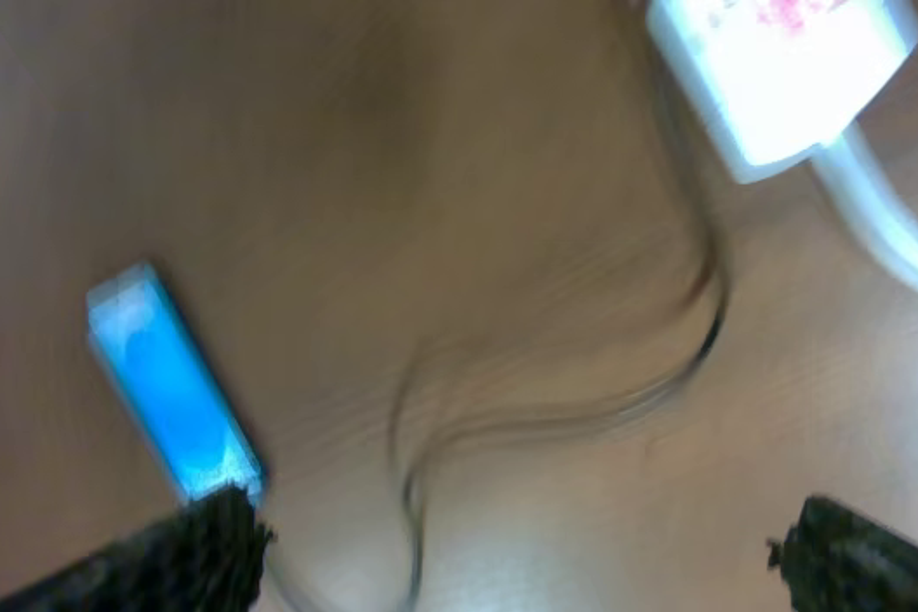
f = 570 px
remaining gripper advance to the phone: 25.1 cm.
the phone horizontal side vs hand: Left.
